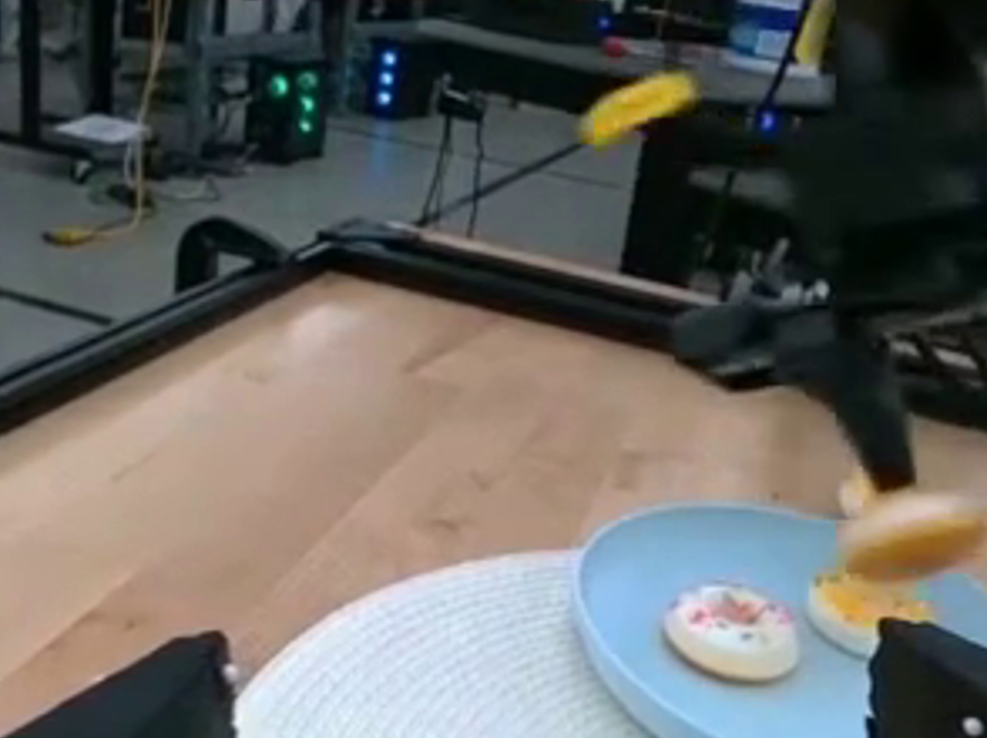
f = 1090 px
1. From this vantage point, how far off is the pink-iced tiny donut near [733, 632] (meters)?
0.394 m
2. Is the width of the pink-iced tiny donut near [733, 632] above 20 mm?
Yes
